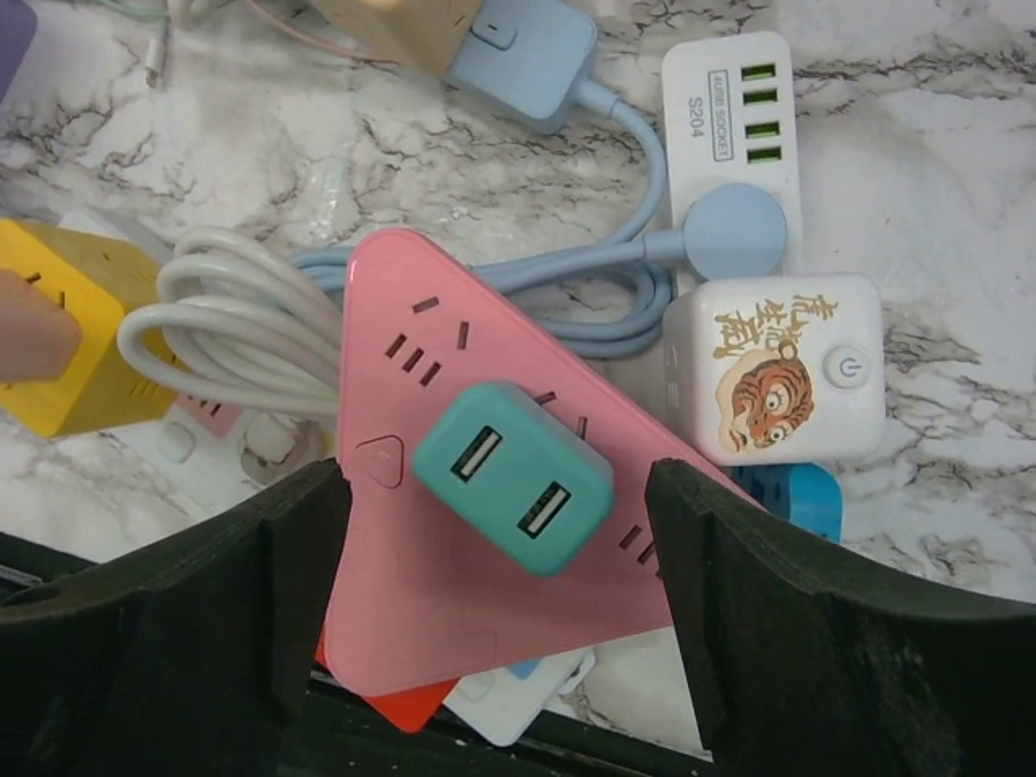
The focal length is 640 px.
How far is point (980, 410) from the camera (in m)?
0.266
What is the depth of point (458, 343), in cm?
17.7
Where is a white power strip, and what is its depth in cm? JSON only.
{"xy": [729, 88], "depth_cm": 24.1}
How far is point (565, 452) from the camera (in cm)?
13.0
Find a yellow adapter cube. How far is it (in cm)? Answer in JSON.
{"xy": [99, 279], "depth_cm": 22.3}
